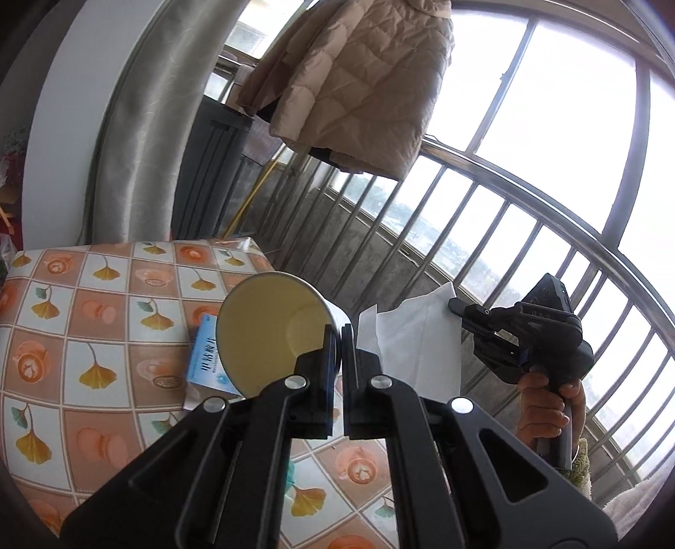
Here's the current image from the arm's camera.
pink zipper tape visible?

no

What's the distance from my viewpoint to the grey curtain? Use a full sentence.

From the viewpoint of this photo, the grey curtain is 48.5 centimeters away.

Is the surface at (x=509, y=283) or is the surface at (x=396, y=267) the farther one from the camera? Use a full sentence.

As for the surface at (x=509, y=283) and the surface at (x=396, y=267), the farther away is the surface at (x=396, y=267).

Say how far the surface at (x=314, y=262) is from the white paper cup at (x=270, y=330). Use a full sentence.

The actual distance between the surface at (x=314, y=262) and the white paper cup at (x=270, y=330) is close to 133.7 centimeters.

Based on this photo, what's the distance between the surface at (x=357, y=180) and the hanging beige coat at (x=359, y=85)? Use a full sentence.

distance from the surface at (x=357, y=180) to the hanging beige coat at (x=359, y=85) is roughly 58.8 centimeters

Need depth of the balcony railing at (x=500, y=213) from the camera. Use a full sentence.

From where the picture was taken, the balcony railing at (x=500, y=213) is about 78.0 centimeters away.

